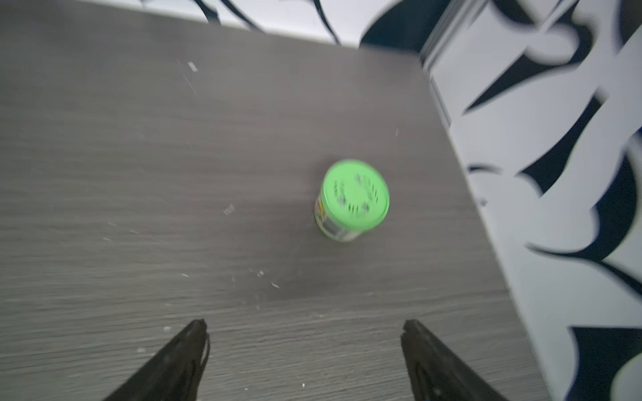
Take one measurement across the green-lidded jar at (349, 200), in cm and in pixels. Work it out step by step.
Physical size ≈ 7.2 cm
Edges: (319, 190), (386, 214)
Apparent size = √((386 − 319)² + (214 − 190)²) = 71 px
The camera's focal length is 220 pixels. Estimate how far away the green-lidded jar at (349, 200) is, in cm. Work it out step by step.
Distance from the camera = focal length × physical size / apparent size = 220 × 7.2 / 71 = 22.3 cm
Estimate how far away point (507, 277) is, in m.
0.288
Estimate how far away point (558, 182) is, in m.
0.297
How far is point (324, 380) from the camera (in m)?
0.204
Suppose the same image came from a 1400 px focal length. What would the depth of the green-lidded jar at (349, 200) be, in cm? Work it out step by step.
Distance from the camera = focal length × physical size / apparent size = 1400 × 7.2 / 71 = 142.0 cm
